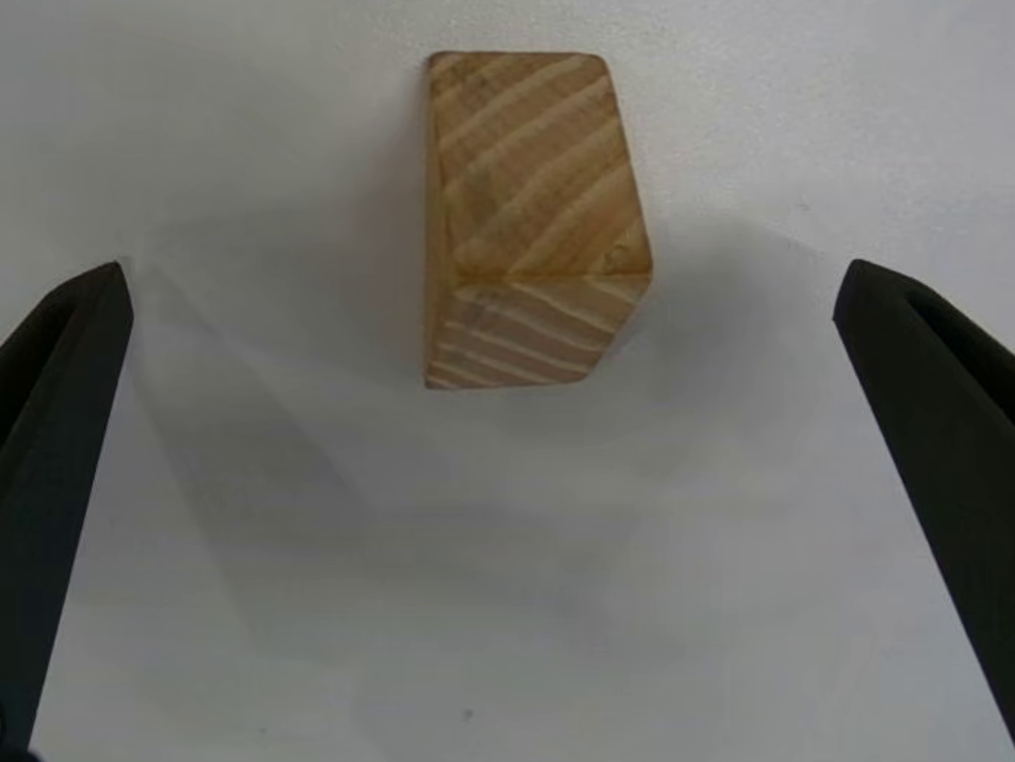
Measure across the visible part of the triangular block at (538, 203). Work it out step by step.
True size ≈ 4.7 cm
Edges: (537, 385), (539, 53)
Apparent size = √((539 - 537)² + (385 - 53)²) = 332 px
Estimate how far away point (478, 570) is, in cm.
15.6
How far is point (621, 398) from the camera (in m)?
0.149
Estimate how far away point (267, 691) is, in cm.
15.9
